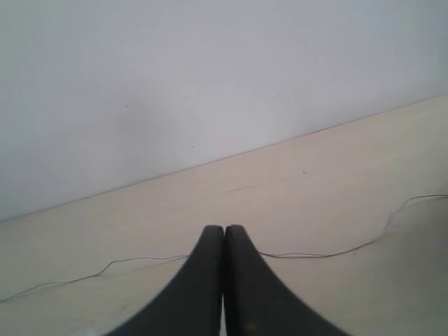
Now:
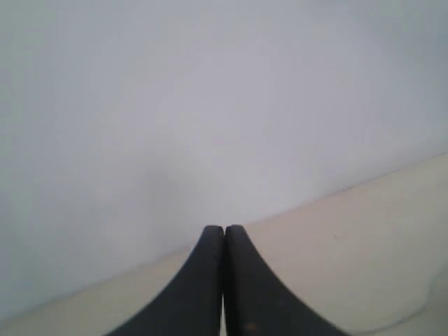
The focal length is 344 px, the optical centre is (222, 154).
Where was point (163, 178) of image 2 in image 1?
[134, 102]
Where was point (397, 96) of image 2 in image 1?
[385, 36]
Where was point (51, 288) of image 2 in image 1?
[13, 207]
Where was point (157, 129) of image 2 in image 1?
[130, 48]
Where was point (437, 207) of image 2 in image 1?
[405, 151]
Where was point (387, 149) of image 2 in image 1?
[365, 91]
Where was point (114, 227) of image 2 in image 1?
[80, 150]
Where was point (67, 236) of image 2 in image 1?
[30, 156]
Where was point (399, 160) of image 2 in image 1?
[375, 104]
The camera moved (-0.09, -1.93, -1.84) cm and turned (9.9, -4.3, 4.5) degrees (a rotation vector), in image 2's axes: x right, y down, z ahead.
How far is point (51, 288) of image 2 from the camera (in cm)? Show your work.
In image 1: (13, 207)
Lens distortion: small
With the camera's turn undone = (13, 207) rotated by (-9.9, 4.3, -4.5) degrees = (45, 282)
Shift in x = 45 − 51 = -6 px, too small to triangulate
Estimated depth ≈ 79.0 cm
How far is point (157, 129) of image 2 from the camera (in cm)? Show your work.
In image 1: (130, 48)
Lens distortion: small
With the camera's turn undone = (130, 48) rotated by (-9.9, 4.3, -4.5) degrees = (155, 118)
Shift in y = 118 − 129 = -11 px
Pixels from centre = 118 − 154 = -36 px
Depth = (focal length × move down − pixels from centre × move ahead) ÷ shift = (344 × (-1.93) − (-36) × (-1.84)) ÷ (-11) = (-663.92 − 66.24) ÷ (-11) = -730.16 ÷ (-11) = 66.4 cm
